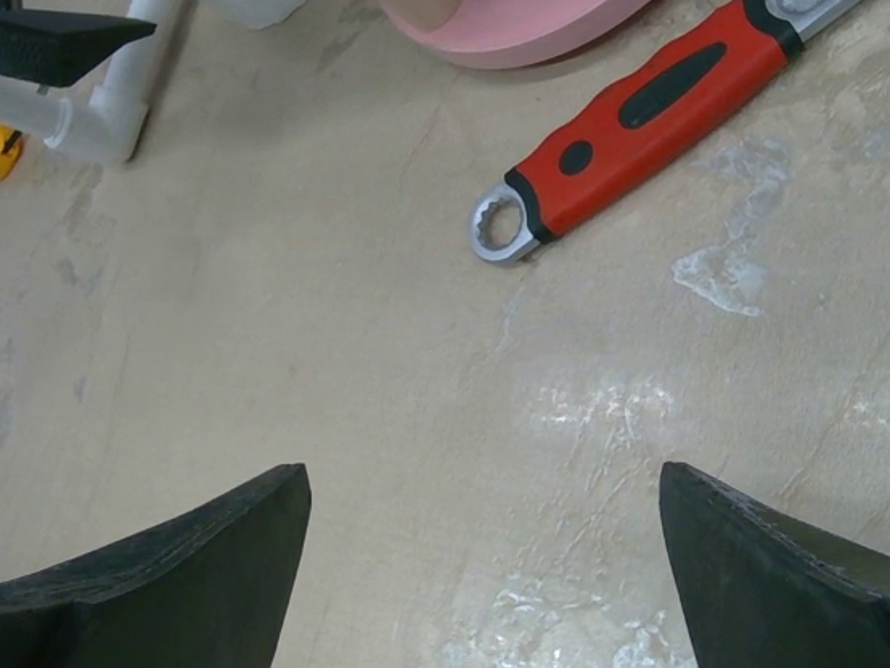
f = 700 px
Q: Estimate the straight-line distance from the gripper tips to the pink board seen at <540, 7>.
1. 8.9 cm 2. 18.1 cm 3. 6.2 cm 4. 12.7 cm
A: 2. 18.1 cm
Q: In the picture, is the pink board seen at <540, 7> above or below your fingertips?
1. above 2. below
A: 1. above
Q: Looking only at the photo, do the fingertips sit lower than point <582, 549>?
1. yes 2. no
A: 2. no
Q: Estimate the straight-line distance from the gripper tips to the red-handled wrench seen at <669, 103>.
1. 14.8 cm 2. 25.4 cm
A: 1. 14.8 cm
